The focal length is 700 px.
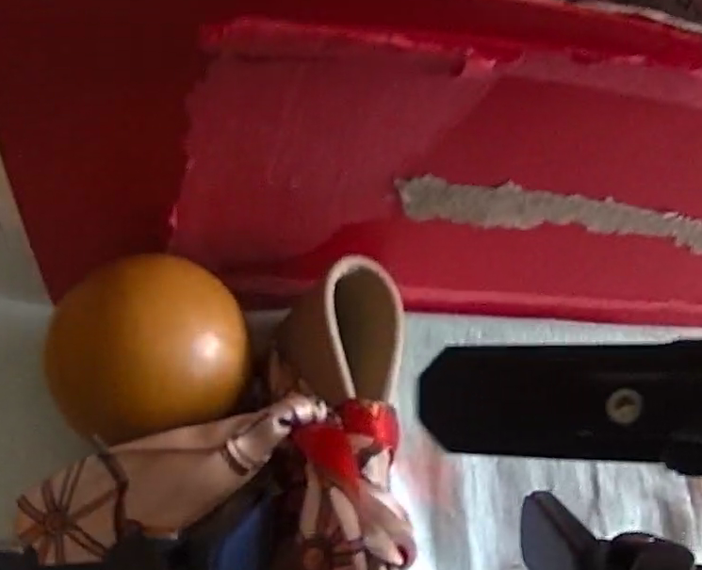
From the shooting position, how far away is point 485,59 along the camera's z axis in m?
0.14

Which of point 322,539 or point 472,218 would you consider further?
point 472,218

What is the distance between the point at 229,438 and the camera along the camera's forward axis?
144mm

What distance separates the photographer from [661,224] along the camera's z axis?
7.88 inches

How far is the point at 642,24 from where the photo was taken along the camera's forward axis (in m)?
0.14

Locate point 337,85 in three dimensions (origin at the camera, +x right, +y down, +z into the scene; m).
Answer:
(-0.003, -0.045, 0.155)

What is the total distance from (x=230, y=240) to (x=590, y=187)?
10.2 centimetres

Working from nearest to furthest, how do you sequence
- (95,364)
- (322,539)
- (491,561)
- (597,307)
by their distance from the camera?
(322,539) → (95,364) → (491,561) → (597,307)

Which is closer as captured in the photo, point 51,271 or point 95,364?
point 95,364

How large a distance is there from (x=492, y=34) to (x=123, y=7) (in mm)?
79

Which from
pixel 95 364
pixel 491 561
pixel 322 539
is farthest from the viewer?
pixel 491 561

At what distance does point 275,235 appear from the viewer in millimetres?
199

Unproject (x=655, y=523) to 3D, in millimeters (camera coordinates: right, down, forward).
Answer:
(100, 78, 207)

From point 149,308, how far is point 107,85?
0.05m

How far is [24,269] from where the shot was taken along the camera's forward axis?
0.760ft

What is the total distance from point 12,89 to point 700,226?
0.653ft

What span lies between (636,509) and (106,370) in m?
0.17

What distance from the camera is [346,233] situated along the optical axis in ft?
0.65

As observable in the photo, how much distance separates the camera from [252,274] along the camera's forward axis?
0.699ft

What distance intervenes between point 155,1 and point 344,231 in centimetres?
8.8

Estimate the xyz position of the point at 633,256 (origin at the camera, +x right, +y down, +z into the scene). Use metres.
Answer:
(0.091, -0.010, 0.215)

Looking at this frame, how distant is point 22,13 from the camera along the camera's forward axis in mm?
132

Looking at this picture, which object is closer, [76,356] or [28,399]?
[76,356]
